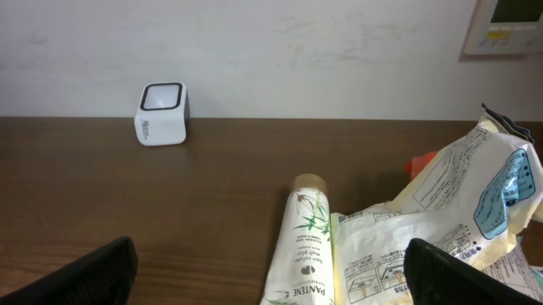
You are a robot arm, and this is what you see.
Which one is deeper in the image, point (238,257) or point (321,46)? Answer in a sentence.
Of the two, point (321,46) and point (238,257), the farther is point (321,46).
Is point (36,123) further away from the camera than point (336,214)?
Yes.
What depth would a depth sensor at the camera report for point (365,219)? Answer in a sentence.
The distance between the lens and point (365,219) is 26.2 cm.
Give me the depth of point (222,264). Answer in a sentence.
Along the camera's viewing axis, point (222,264) is 29.2 cm out.
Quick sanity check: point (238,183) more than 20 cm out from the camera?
Yes.
